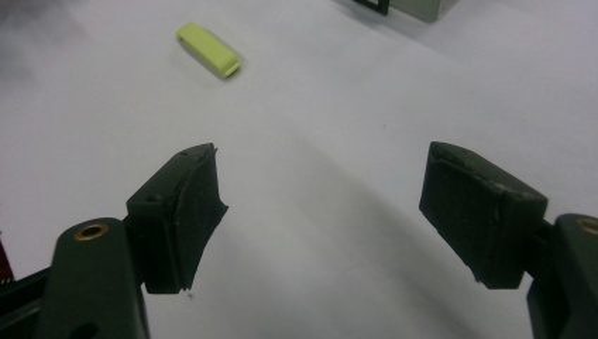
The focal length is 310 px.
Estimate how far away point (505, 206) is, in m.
0.069
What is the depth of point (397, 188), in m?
0.138
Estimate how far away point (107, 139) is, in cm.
19.1
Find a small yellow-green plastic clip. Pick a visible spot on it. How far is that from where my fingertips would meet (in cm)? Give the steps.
Where the fingertips would meet: at (322, 187), depth ≈ 11.2 cm
Small yellow-green plastic clip: at (196, 38), depth ≈ 19.5 cm
Forward = object depth - fingertip depth = 19.5 - 11.2 = 8.3 cm
Right of the fingertips ≈ -7.4 cm
Down from the fingertips ≈ -9.0 cm
Straight-line distance = √(forward² + right² + down²) = √(8.3² + (-7.4)² + (-9.0)²) = 14.3 cm
